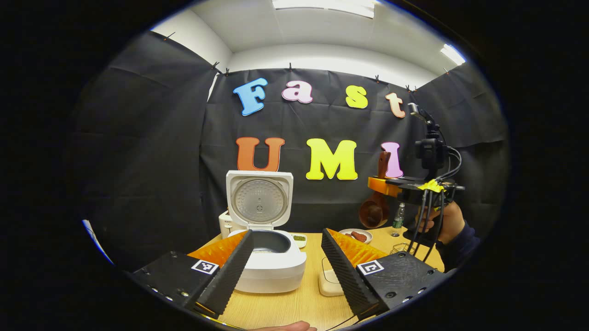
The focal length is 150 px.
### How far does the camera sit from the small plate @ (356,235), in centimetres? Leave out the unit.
68.9

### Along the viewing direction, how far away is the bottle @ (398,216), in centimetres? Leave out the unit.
62.4

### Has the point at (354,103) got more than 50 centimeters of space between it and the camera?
yes

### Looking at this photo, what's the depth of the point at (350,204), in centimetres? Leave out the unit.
89.8

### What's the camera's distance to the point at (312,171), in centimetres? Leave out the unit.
93.2

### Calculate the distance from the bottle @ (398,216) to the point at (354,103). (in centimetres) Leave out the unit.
92.5

